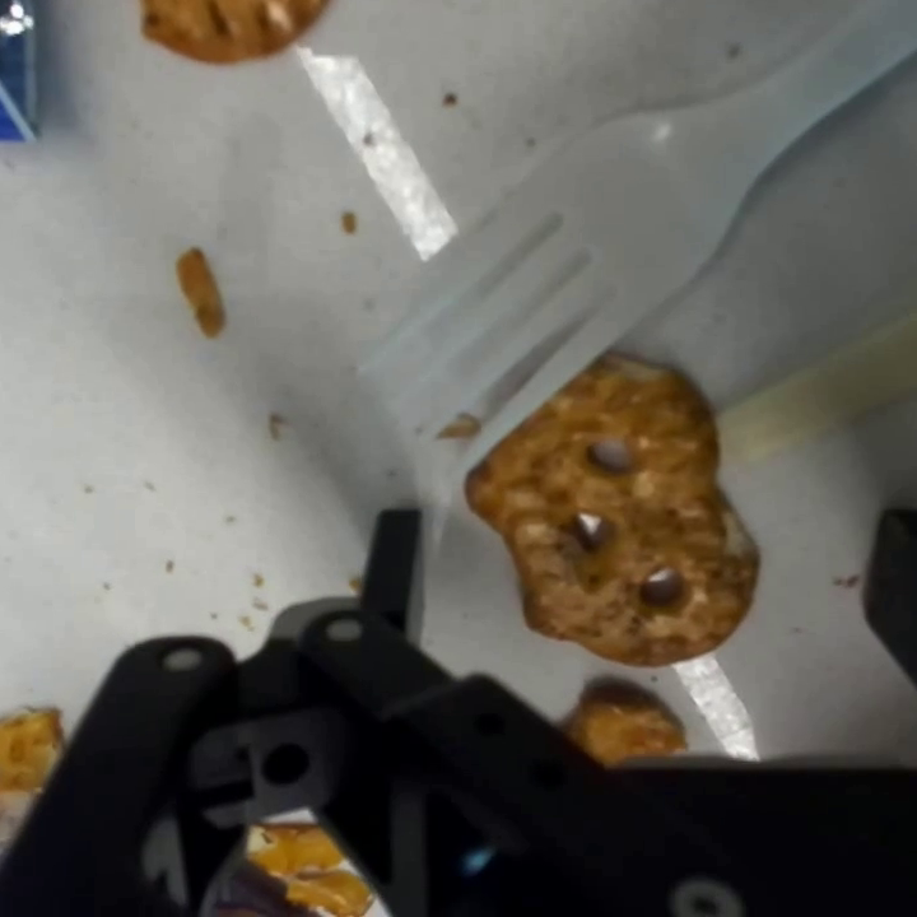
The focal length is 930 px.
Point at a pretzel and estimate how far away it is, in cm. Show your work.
Position in the image: (632, 506)
Opposite edges: (517, 573), (716, 475)
Apparent size = √((716 − 517)² + (573 − 475)²) = 222 px
Actual size ≈ 3.7 cm
Distance = focal length × actual size / apparent size = 930 × 3.7 / 222 = 15.5 cm
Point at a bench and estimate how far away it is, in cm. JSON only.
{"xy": [15, 383], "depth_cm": 15.6}
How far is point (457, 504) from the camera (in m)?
0.161
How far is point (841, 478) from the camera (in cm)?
15.6
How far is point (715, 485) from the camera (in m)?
0.157
